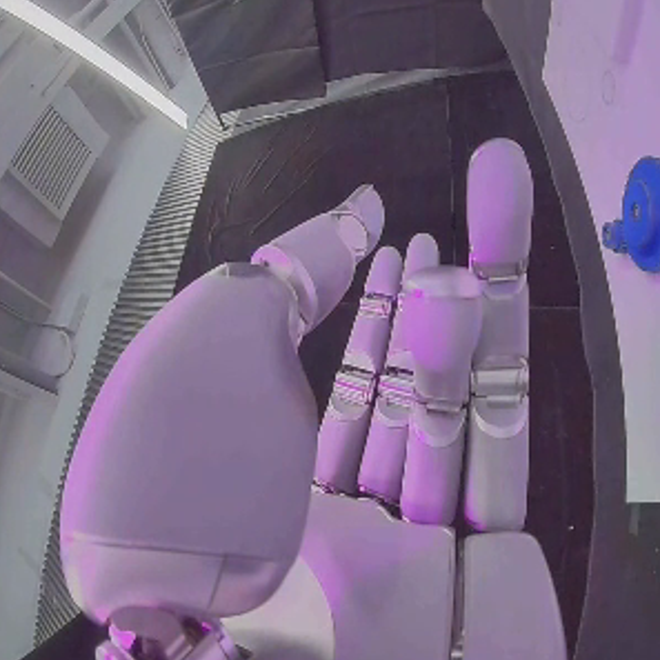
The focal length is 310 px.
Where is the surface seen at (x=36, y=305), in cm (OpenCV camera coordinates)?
(-178.1, -10.7, 129.5)

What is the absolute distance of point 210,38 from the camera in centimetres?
94.5

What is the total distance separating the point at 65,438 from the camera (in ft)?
3.905

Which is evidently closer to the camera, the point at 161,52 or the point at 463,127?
the point at 463,127

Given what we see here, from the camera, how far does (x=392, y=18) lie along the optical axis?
79.7cm

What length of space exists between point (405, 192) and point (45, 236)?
2.050 m

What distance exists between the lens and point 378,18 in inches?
31.76

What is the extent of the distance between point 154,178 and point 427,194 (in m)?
1.745

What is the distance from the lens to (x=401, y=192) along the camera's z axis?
851 mm

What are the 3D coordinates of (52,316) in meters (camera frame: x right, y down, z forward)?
(-1.674, -0.052, 1.344)

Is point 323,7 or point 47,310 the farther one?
point 47,310

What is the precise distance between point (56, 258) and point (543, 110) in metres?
2.289

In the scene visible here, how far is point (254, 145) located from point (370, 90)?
54.9cm

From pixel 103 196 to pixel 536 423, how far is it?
2.418m

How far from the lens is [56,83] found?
3.335 ft

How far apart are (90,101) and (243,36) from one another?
154.0 cm

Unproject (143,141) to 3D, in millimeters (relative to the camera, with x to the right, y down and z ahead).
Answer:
(-1370, -1134, 1804)

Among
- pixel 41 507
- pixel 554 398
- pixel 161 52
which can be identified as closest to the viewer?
pixel 554 398

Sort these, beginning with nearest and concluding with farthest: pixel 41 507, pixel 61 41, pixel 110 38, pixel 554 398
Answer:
pixel 554 398, pixel 61 41, pixel 41 507, pixel 110 38

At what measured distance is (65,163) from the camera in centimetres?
133.3

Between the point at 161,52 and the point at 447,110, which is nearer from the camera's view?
the point at 447,110

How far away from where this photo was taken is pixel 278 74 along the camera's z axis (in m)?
1.054

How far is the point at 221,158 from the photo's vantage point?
1.328 metres
